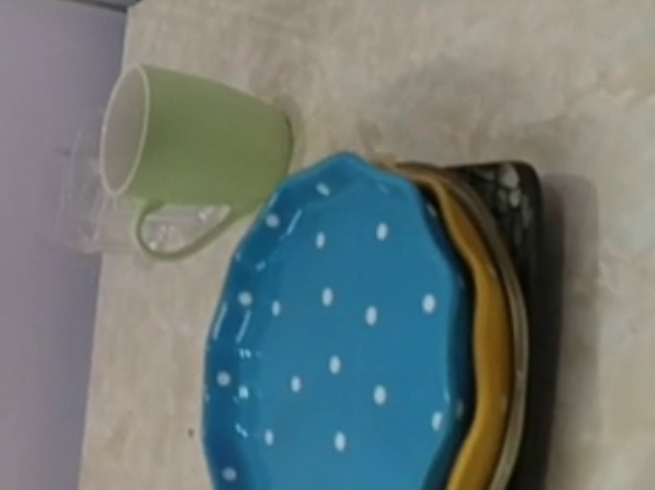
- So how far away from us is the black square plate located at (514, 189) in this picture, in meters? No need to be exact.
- Somewhere near 0.43 meters.
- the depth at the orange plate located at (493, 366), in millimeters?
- Maybe 400 millimeters.
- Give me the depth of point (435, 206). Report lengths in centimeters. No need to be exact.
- Maybe 44 centimeters.
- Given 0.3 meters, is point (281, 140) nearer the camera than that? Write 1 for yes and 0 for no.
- 0
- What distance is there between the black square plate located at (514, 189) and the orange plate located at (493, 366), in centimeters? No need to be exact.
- Straight line: 8 centimeters.
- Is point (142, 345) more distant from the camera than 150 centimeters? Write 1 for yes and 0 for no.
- 0
